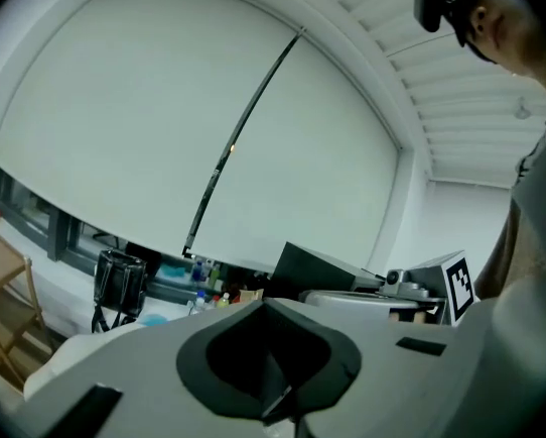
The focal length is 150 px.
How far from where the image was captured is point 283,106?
79.4 centimetres

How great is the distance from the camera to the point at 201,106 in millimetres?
607

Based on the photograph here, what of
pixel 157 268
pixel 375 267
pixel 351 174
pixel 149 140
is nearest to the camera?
pixel 149 140

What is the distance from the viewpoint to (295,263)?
578 mm

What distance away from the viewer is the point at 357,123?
1.106 metres

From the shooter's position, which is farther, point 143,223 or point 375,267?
point 375,267

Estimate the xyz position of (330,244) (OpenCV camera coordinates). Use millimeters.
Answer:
(461, 204, 1163)

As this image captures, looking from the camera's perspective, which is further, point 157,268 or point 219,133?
point 157,268

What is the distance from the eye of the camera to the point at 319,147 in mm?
959

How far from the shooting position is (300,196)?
3.119 feet

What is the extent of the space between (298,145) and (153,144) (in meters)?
0.792

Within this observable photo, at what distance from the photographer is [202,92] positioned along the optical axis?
1.942ft

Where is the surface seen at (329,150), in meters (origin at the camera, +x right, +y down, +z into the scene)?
(0.409, -0.486, 1.004)

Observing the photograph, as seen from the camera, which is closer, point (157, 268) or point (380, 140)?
point (157, 268)

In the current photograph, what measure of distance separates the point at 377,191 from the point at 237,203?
1.404 metres

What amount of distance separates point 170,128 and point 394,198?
2112 millimetres

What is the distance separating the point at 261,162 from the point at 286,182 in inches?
7.46

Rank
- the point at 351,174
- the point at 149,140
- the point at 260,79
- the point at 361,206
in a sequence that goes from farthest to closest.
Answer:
the point at 361,206
the point at 351,174
the point at 260,79
the point at 149,140

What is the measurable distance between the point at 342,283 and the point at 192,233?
2.229 ft

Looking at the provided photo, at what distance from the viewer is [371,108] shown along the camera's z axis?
1.187 m

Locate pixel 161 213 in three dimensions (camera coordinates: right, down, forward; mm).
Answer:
(-523, -26, 616)

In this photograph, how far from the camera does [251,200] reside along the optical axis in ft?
2.655

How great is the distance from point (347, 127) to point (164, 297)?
5.810 feet
